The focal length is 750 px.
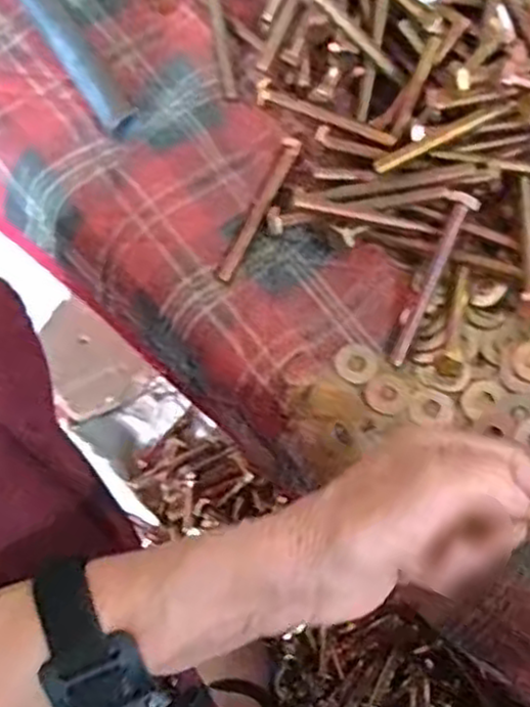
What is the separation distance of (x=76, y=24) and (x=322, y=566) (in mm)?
411

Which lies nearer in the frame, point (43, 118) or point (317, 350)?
point (317, 350)

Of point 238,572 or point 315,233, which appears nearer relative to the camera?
point 238,572

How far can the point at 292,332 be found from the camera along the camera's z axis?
0.433 metres

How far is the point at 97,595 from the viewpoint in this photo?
0.277 meters

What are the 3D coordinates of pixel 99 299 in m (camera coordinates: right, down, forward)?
(-0.103, -0.031, 0.498)

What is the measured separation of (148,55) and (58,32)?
5.9cm

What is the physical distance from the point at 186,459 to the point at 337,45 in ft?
1.567

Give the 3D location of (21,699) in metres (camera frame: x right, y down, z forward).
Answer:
(-0.090, 0.129, 0.268)

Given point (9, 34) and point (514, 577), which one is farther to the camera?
point (9, 34)

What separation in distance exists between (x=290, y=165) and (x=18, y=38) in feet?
0.655

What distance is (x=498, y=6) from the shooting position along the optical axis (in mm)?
487

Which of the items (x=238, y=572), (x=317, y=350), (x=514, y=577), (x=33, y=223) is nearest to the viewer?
(x=238, y=572)

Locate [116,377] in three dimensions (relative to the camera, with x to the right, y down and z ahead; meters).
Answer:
(-0.163, 0.032, 0.856)

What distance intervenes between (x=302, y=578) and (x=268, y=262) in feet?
0.768

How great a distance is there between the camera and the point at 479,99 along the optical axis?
0.444m

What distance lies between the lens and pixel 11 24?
54.3 centimetres

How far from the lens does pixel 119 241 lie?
469 millimetres

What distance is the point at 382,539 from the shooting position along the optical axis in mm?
269

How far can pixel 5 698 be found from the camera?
0.863ft

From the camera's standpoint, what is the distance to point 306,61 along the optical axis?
506 mm

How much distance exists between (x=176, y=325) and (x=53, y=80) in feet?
0.629

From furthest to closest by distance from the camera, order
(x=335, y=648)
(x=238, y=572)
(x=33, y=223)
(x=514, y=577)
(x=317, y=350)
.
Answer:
(x=335, y=648) → (x=33, y=223) → (x=317, y=350) → (x=514, y=577) → (x=238, y=572)
